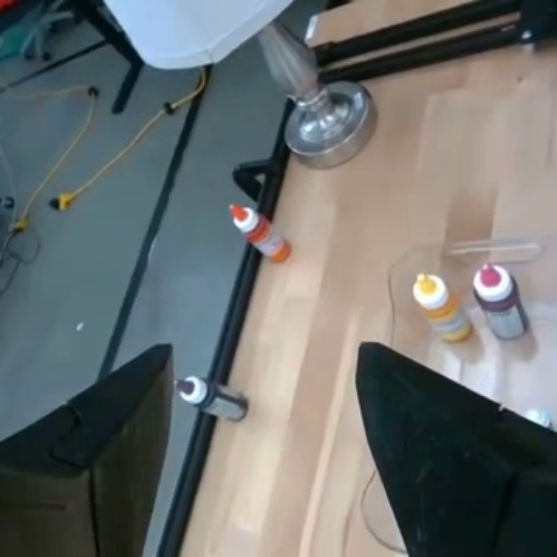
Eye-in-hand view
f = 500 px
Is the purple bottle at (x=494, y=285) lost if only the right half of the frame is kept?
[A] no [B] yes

A

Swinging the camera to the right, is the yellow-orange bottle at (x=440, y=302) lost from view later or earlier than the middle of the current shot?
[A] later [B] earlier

A

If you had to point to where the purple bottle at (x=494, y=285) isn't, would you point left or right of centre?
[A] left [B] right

A

